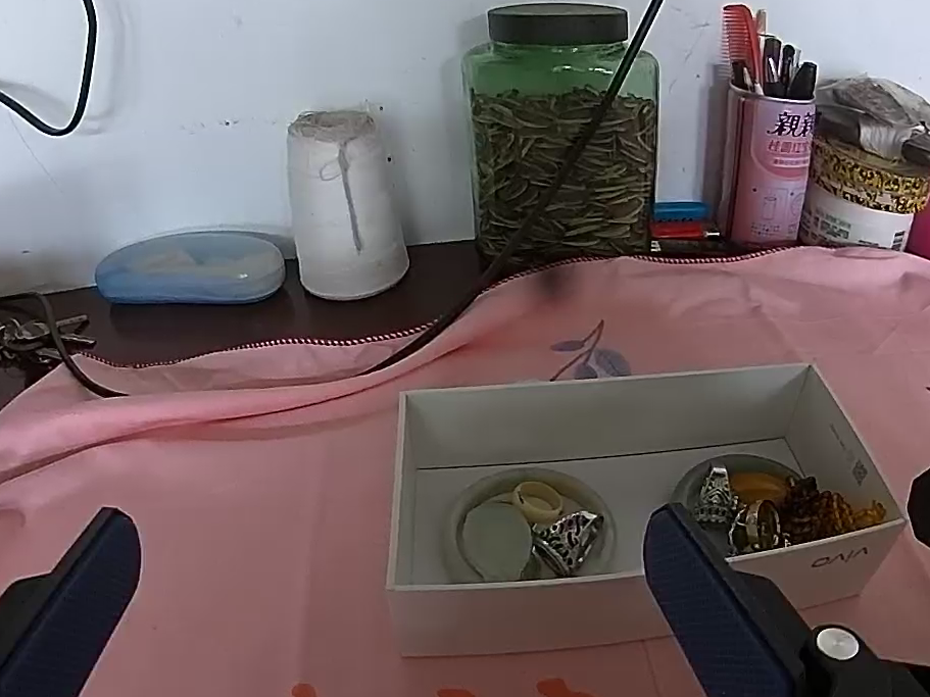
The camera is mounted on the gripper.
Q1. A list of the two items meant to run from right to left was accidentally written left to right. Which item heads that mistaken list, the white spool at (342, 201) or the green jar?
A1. The white spool.

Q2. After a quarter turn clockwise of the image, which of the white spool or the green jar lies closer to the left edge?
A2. The white spool.

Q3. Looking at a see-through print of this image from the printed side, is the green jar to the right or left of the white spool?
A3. Right.

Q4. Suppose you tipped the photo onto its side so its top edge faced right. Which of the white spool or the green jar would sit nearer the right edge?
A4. The green jar.

